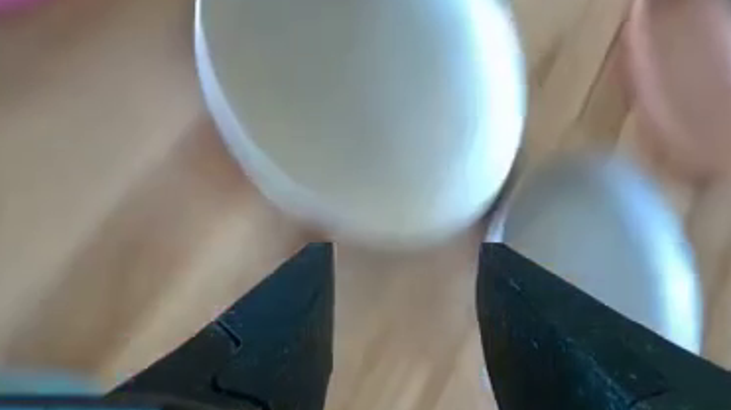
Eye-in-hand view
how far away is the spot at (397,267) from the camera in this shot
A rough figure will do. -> Roughly 34 cm from the viewpoint.
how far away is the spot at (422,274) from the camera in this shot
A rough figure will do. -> Roughly 35 cm from the viewpoint.
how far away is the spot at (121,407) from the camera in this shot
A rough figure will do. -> Roughly 4 cm from the viewpoint.
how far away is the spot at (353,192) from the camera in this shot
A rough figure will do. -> Roughly 32 cm from the viewpoint.
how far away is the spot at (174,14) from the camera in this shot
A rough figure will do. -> Roughly 30 cm from the viewpoint.
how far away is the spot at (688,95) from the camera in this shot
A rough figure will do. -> Roughly 53 cm from the viewpoint.
